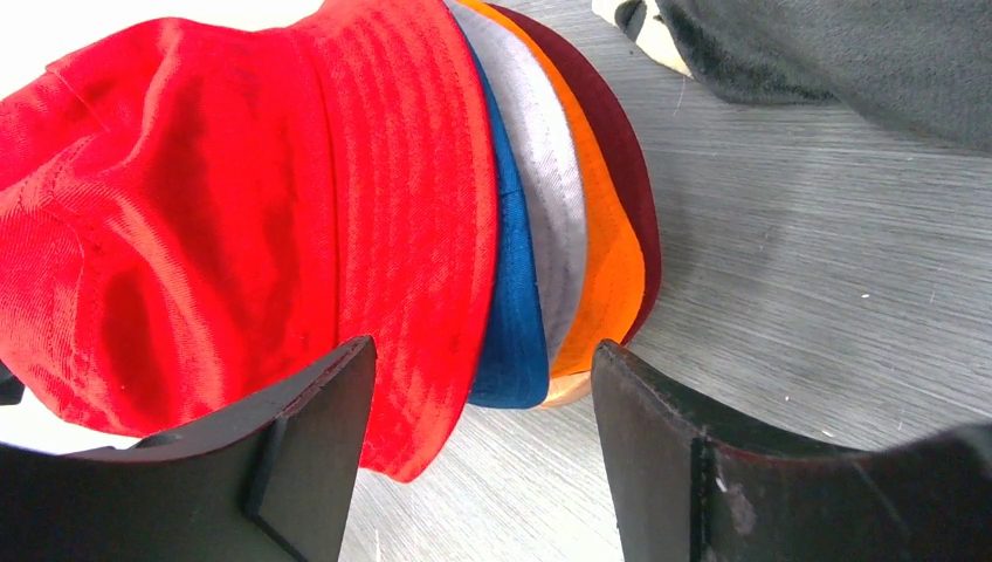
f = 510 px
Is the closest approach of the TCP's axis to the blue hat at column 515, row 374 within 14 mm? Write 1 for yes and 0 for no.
0

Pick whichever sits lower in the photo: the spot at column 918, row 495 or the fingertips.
The spot at column 918, row 495

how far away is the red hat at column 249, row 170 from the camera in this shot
159 mm

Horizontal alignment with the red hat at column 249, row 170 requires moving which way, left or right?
Left

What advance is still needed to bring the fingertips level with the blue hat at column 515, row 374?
9 mm

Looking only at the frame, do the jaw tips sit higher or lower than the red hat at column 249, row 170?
Lower

